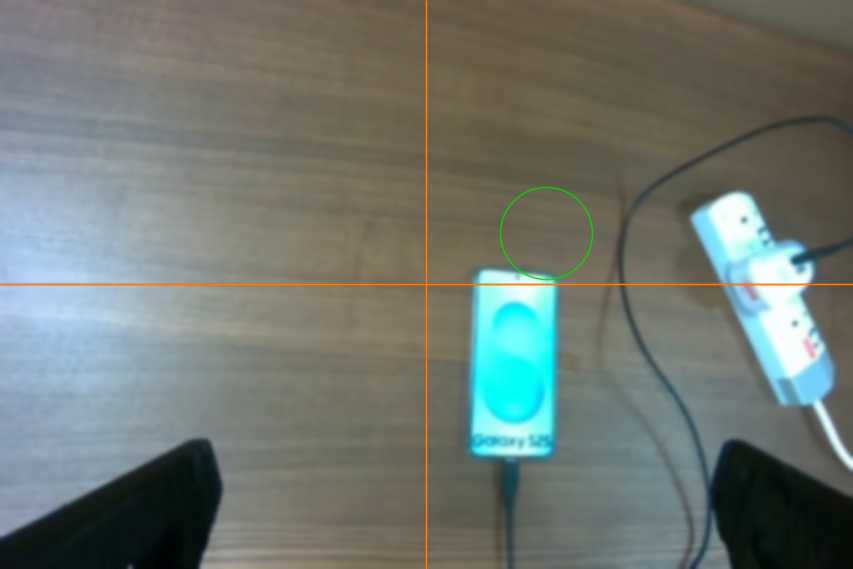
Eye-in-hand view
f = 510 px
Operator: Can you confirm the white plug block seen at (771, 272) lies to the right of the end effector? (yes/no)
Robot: yes
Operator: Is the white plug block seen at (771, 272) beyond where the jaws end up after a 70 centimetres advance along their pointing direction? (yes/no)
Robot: no
